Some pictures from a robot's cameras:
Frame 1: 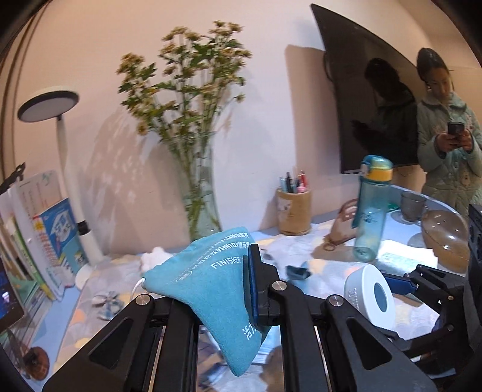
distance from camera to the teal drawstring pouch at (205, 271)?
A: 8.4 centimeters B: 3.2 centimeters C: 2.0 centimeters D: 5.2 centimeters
A
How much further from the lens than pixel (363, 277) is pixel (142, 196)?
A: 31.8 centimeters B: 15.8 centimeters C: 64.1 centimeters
A
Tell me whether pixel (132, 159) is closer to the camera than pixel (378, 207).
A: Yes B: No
B
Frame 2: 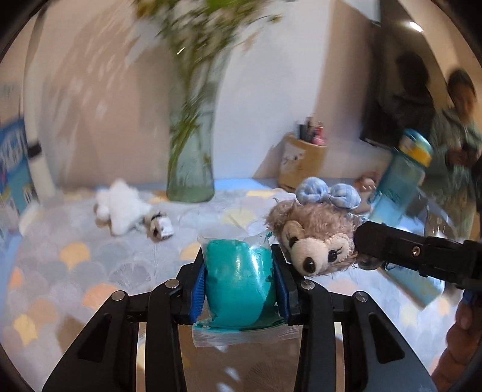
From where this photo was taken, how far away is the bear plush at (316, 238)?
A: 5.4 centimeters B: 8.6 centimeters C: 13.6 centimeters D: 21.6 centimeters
B
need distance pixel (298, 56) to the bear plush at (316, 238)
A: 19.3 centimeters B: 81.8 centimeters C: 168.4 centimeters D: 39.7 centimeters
D
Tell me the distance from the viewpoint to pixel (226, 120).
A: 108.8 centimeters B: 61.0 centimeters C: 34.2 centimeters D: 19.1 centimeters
C
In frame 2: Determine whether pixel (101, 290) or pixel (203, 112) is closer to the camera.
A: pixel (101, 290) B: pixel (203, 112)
A
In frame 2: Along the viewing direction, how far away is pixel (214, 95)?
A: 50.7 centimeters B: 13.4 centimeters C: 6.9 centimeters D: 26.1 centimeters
D
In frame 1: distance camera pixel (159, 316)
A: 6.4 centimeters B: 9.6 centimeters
A
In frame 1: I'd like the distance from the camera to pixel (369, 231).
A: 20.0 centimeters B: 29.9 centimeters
B
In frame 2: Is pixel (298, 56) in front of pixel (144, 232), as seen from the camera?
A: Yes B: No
B
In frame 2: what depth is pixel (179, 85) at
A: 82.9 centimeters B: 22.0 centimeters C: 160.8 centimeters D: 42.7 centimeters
B
